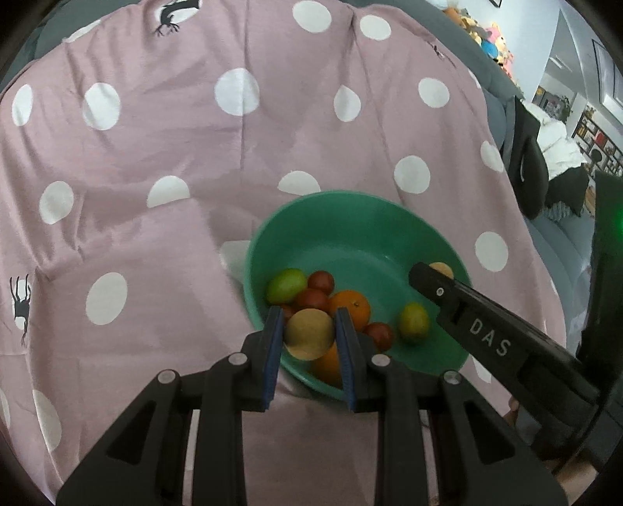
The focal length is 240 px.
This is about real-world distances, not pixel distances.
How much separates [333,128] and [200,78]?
23.8 centimetres

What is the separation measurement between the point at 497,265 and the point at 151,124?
56.9 centimetres

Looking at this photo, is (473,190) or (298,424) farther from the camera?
(473,190)

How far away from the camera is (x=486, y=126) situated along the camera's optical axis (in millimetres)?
348

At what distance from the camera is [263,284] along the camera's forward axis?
0.210 metres

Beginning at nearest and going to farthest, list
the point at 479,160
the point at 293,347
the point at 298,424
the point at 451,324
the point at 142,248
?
1. the point at 451,324
2. the point at 293,347
3. the point at 298,424
4. the point at 142,248
5. the point at 479,160

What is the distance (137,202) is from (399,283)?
0.375m

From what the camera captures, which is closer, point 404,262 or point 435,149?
point 404,262

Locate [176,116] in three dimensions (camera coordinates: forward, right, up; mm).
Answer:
(243, -182, 185)

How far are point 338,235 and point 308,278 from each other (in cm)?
6.7

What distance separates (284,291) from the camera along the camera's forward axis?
0.216m

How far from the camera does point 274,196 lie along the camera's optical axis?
13.21 inches

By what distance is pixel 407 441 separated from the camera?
4.5cm

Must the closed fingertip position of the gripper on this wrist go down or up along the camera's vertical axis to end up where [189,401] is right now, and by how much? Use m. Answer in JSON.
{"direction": "down", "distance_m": 0.018}

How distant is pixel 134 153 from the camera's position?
24.2cm

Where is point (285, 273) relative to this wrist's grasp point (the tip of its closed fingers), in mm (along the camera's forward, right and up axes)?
(95, -25, 17)

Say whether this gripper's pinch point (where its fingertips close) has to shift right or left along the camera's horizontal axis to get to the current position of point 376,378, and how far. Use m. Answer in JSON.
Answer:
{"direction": "right", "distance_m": 0.023}

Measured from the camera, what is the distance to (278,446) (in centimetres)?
12.6

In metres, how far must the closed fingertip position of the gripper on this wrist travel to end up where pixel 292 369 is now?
0.033

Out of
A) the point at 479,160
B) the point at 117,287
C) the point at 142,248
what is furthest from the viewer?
the point at 479,160

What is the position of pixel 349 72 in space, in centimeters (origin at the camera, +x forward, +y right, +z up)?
(34.0, 6.9, 33.4)

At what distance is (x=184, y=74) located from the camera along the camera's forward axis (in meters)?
0.209

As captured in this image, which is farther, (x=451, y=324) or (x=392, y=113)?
(x=392, y=113)

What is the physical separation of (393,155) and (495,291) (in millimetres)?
293

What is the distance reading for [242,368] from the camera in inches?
3.02

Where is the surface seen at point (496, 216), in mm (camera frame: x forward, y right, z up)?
(328, 328, 67)

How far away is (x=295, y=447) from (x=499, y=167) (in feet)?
1.709
